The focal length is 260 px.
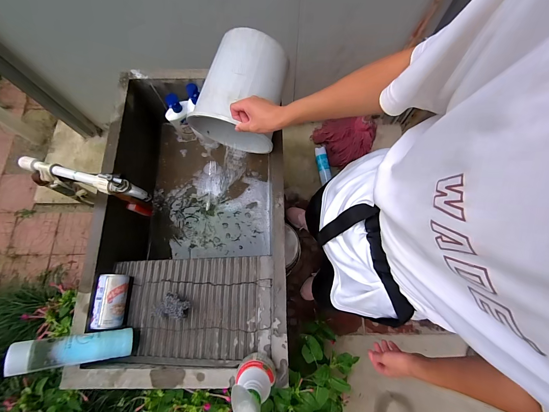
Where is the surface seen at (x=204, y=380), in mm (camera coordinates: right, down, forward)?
(-152, 381, 576)

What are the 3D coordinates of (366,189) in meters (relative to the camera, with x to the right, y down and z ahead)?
(0.163, -0.030, 0.470)

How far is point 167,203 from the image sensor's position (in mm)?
928

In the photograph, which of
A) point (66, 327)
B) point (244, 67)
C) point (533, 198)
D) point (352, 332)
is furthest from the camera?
point (352, 332)

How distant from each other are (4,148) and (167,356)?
86.20 inches

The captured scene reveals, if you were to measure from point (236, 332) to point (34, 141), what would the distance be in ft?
6.94

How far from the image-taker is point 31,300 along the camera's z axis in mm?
1350

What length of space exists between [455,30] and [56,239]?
2.04 metres

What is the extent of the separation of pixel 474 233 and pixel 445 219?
1.12 inches

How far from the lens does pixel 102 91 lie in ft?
4.86

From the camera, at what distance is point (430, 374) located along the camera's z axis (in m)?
0.51

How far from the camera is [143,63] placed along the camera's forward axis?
4.429 ft

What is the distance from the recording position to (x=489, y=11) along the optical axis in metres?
0.22

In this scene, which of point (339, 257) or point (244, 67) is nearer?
point (339, 257)

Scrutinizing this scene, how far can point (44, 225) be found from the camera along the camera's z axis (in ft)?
5.31

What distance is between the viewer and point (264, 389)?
0.47 metres

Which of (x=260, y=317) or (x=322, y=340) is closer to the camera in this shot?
(x=260, y=317)

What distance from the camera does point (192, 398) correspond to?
59.2cm

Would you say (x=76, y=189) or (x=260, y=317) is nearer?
(x=260, y=317)

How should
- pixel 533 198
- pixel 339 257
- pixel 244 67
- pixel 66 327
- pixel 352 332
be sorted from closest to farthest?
pixel 533 198, pixel 339 257, pixel 244 67, pixel 66 327, pixel 352 332

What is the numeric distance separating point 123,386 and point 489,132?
775mm

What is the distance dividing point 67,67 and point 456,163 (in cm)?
171.4

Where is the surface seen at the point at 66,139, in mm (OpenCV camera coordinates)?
(-1380, -443, 1754)
